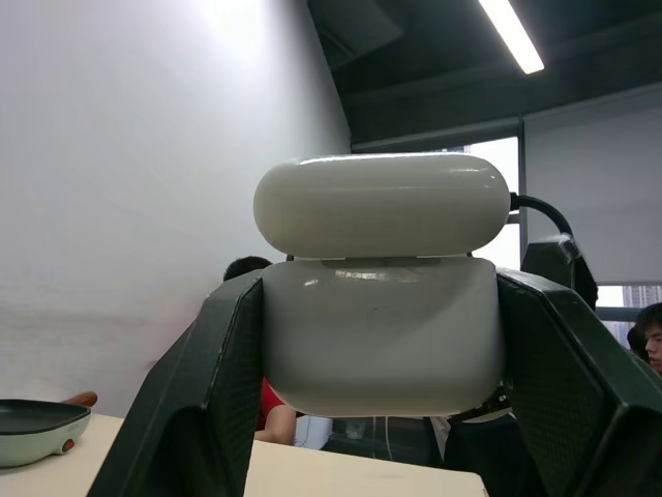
Please give distance of the surface at (x=301, y=225) from the surface at (x=254, y=326). Approximately 2.4cm
distance camera the surface at (x=301, y=225) Approximately 8.5cm
In this picture, how far from the camera is the surface at (x=427, y=166)? Approximately 8.3cm
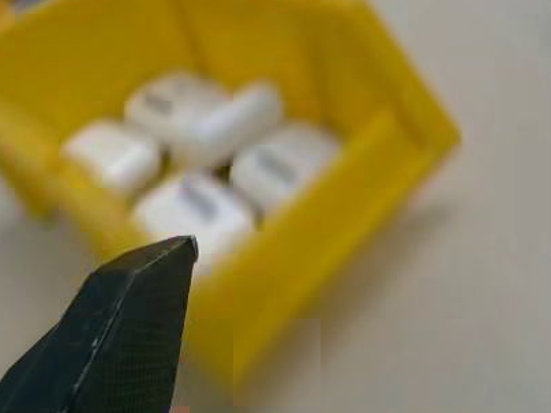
Please give distance of the cases seen at (x=205, y=149) from the bin seen at (x=409, y=108). Approximately 9.3cm
distance camera the cases seen at (x=205, y=149) Approximately 23.9cm
In this picture, how far from the camera is the bin seen at (x=409, y=108)? Approximately 19.0cm
